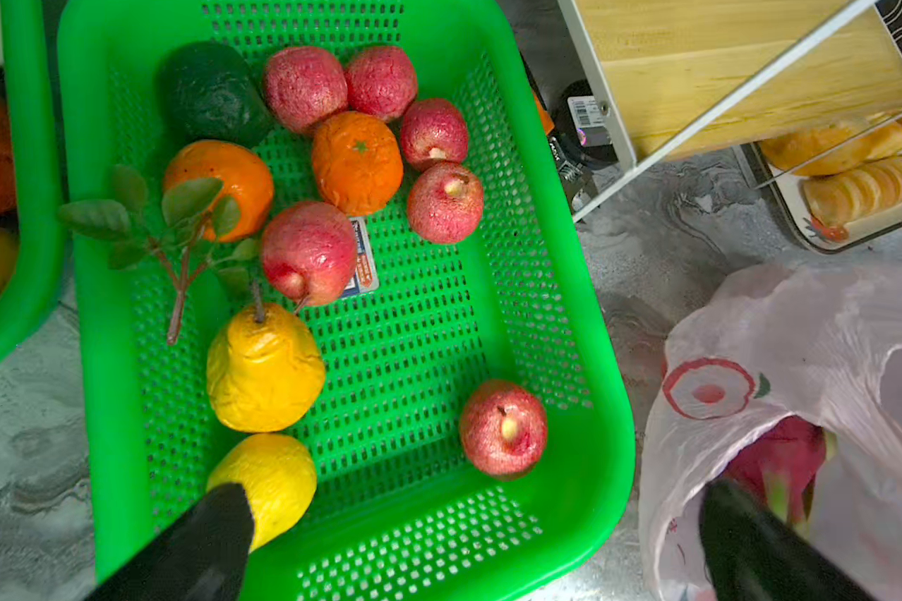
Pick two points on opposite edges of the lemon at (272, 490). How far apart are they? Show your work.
Actual span ≈ 5.2 cm
Edges: (238, 443), (296, 523)
Apparent span = √((296 - 238)² + (523 - 443)²) = 99 px
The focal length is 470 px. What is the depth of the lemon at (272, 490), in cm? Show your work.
Depth = focal length · actual span / apparent span = 470 · 5.2 / 99 = 24.7 cm
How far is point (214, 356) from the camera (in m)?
0.27
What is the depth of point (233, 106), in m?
0.30
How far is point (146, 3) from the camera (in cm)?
27.9
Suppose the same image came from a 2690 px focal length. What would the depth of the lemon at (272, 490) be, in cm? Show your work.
Depth = focal length · actual span / apparent span = 2690 · 5.2 / 99 = 141.3 cm
